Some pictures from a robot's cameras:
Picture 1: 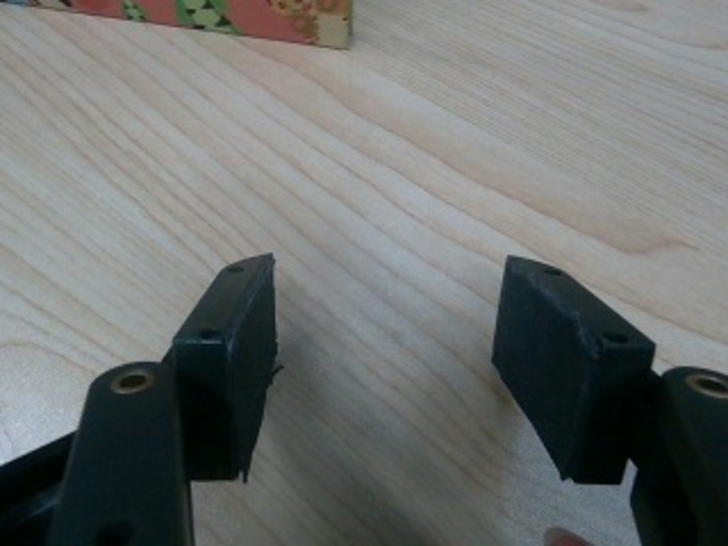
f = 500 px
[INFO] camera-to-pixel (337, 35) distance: 0.165 m.
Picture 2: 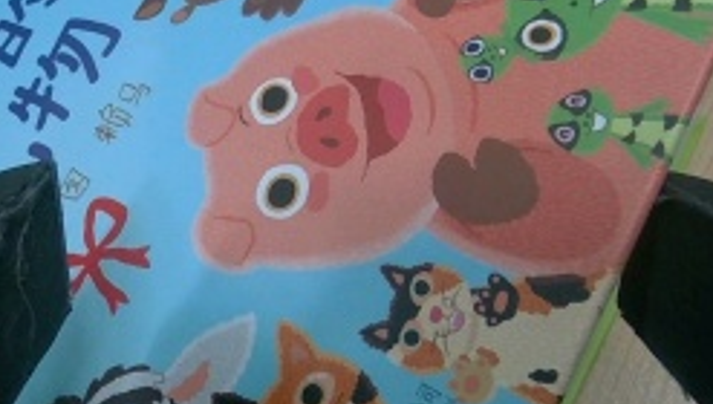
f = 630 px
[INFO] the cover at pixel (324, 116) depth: 0.097 m.
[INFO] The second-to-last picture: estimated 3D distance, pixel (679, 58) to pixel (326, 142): 0.128 m.
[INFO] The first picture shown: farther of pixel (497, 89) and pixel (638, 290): Pixel (497, 89).
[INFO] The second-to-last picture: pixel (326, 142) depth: 0.146 m.
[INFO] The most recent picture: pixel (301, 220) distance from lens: 0.092 m.
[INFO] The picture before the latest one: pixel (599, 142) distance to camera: 0.152 m.
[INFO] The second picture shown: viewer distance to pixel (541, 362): 0.075 m.
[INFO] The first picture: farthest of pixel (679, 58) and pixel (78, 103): Pixel (679, 58).
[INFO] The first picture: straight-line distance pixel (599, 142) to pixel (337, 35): 0.090 m.
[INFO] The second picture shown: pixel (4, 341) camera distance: 0.072 m.
